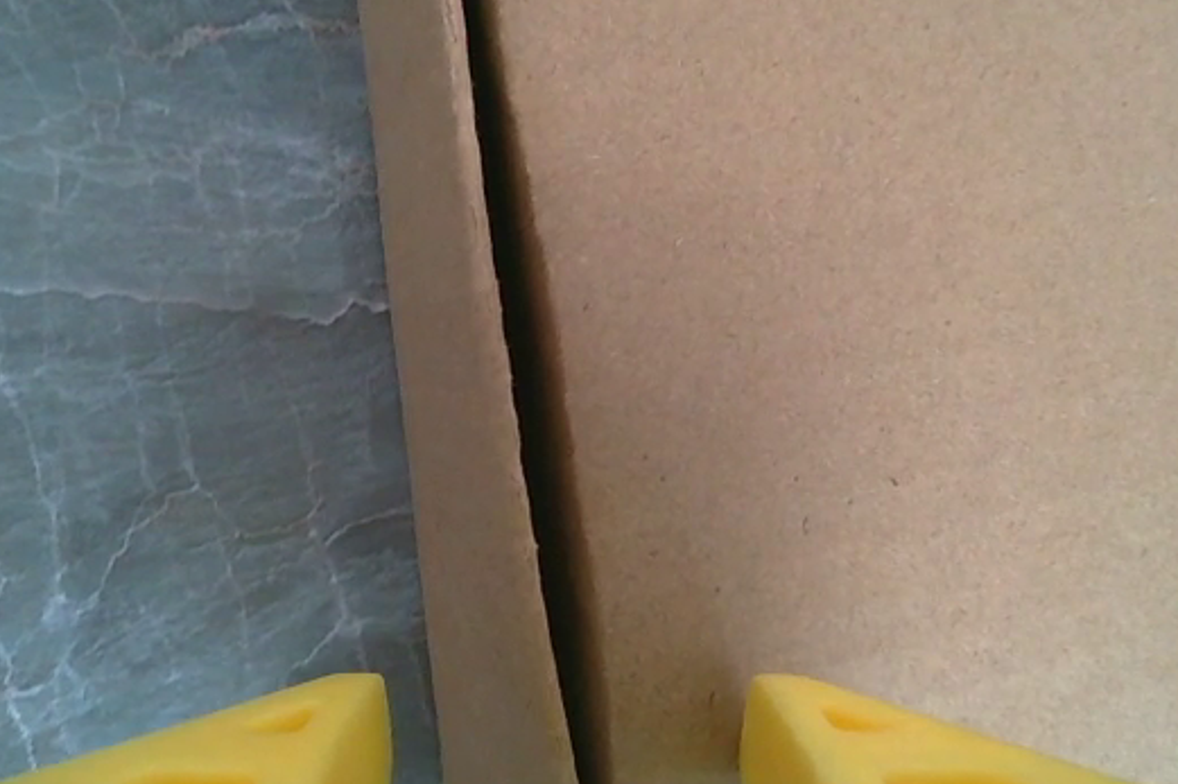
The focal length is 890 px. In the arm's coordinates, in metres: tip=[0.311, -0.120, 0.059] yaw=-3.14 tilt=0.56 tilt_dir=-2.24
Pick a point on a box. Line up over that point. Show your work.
Box: pixel (849, 328)
Where the gripper would land: (565, 715)
Offset right in the picture ≈ 0.031 m
Offset up in the picture ≈ 0.041 m
Picture right, in the arm's axes = (cos(yaw), sin(yaw)) = (cos(-3.14), sin(-3.14)) = (-1.000, -0.002)
Picture up, in the arm's axes = (-sin(yaw), cos(yaw)) = (0.002, -1.000)
Move = offset right × picture right + offset up × picture up = 0.031 × (-1.000, -0.002) + 0.041 × (0.002, -1.000) = (-0.031, -0.041) m
New position = tip + move = (0.311, -0.120) + (-0.031, -0.041) = (0.280, -0.161) m
Distance to move = √((-0.031)² + (-0.041)²) = 0.051 m
Lined up before moving (within 0.02 m)? 0.051 ≥ 0.02, so no
